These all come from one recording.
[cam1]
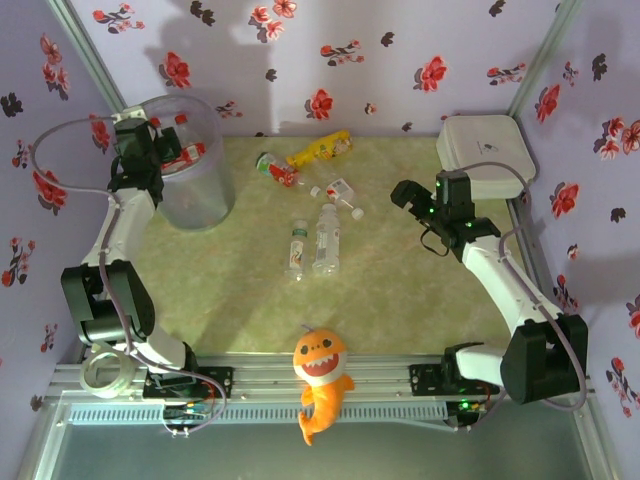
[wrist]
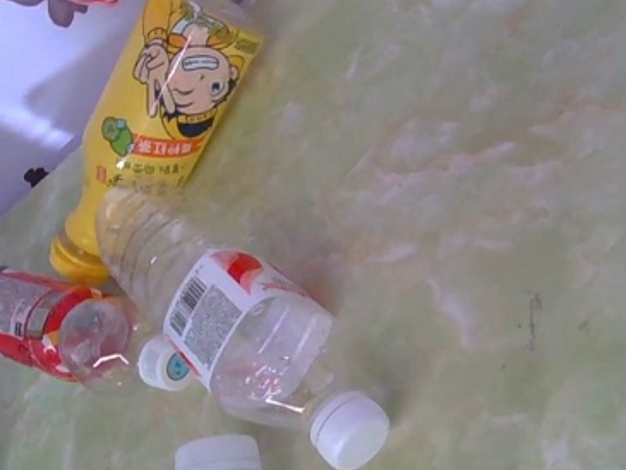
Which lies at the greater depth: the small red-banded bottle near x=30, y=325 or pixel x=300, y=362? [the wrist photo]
the small red-banded bottle near x=30, y=325

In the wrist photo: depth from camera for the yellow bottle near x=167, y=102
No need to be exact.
approx. 41 cm

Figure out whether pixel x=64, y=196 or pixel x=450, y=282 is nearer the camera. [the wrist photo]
pixel x=450, y=282

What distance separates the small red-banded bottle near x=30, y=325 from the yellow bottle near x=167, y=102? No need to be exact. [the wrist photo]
approx. 16 cm

